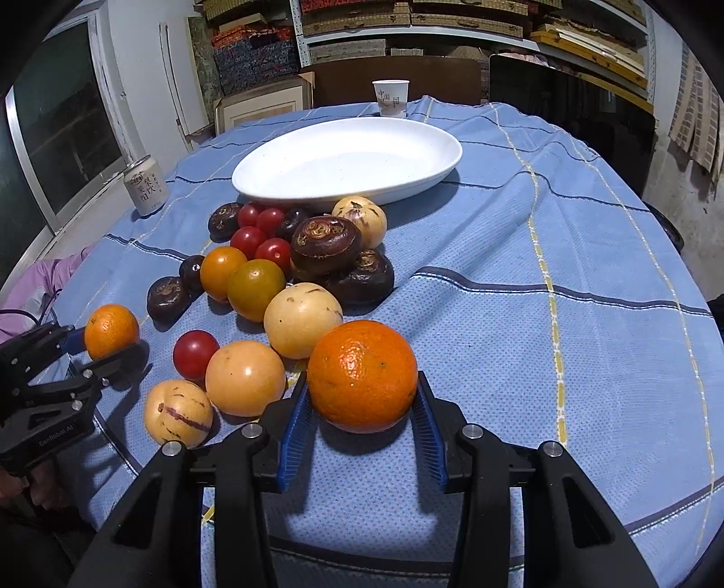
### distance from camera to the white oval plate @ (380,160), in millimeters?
298 millimeters.

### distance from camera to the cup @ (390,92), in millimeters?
417 millimeters.

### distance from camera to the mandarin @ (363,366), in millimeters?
98 millimeters.

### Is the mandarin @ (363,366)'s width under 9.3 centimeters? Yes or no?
Yes.

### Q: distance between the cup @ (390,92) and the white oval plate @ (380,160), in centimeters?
27.0 centimeters.

